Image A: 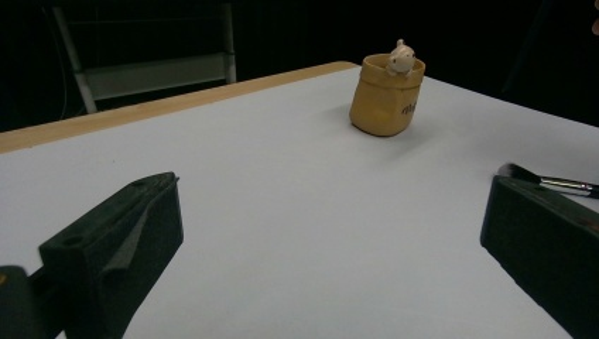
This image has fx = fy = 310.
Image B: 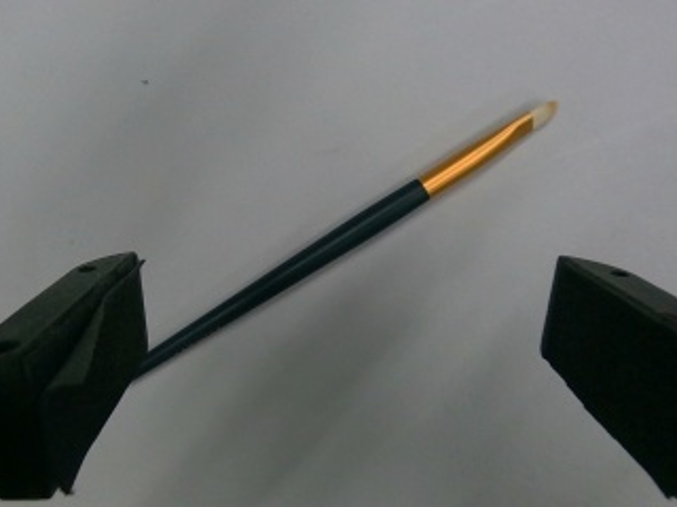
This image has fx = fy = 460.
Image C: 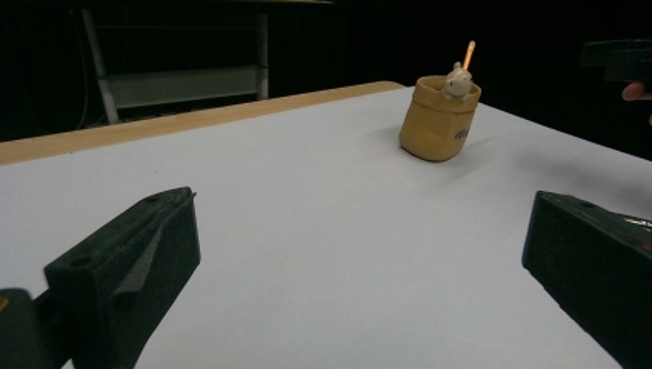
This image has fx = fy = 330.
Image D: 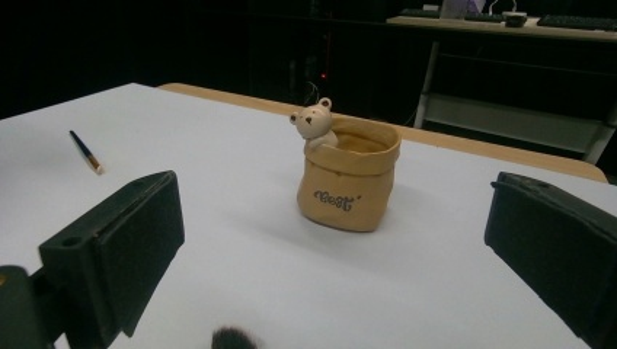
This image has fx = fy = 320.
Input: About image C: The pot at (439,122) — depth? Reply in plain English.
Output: Depth: 0.359 metres.
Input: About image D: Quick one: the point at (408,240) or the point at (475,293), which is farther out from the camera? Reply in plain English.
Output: Farther: the point at (408,240)
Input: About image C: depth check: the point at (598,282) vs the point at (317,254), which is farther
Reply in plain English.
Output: It's the point at (317,254).
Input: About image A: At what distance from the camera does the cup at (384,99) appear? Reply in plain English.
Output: I'd say 0.344 metres.
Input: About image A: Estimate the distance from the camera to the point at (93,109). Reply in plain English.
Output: Maybe 1.417 metres.
